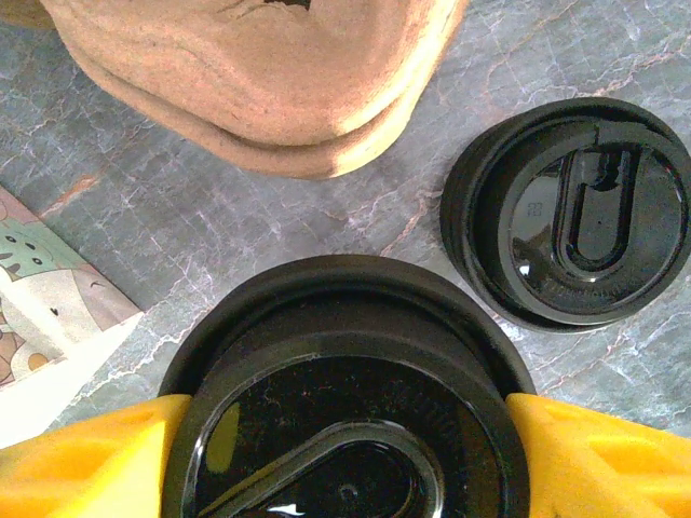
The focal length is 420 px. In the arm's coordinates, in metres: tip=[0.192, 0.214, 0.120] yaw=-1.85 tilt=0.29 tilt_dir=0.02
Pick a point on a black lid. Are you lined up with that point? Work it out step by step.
Black lid: at (565, 204)
Where the gripper would land: (351, 414)
Offset right in the picture ≈ 0.067 m
Offset up in the picture ≈ 0.043 m
Picture right, in the arm's axes = (cos(yaw), sin(yaw)) = (cos(-1.85), sin(-1.85)) = (-0.276, -0.961)
Picture up, in the arm's axes = (-sin(yaw), cos(yaw)) = (0.961, -0.276)
Move = offset right × picture right + offset up × picture up = 0.067 × (-0.276, -0.961) + 0.043 × (0.961, -0.276) = (0.023, -0.076) m
Target = tip + move = (0.192, 0.214) + (0.023, -0.076) = (0.215, 0.138) m
Length of the move = √(0.023² + (-0.076)²) = 0.079 m
Lined up (within 0.02 m)? 0.079 ≥ 0.02, so no
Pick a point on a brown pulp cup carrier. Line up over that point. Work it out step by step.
Brown pulp cup carrier: at (298, 89)
Where the gripper would land: (351, 414)
Offset right in the picture ≈ -0.015 m
Offset up in the picture ≈ 0.073 m
Picture right, in the arm's axes = (cos(yaw), sin(yaw)) = (cos(-1.85), sin(-1.85)) = (-0.276, -0.961)
Picture up, in the arm's axes = (-sin(yaw), cos(yaw)) = (0.961, -0.276)
Move = offset right × picture right + offset up × picture up = -0.015 × (-0.276, -0.961) + 0.073 × (0.961, -0.276) = (0.074, -0.006) m
Target = tip + move = (0.192, 0.214) + (0.074, -0.006) = (0.266, 0.208) m
Length of the move = √(0.074² + (-0.006)²) = 0.074 m
Lined up to begin with (within 0.02 m)? 0.074 ≥ 0.02, so no
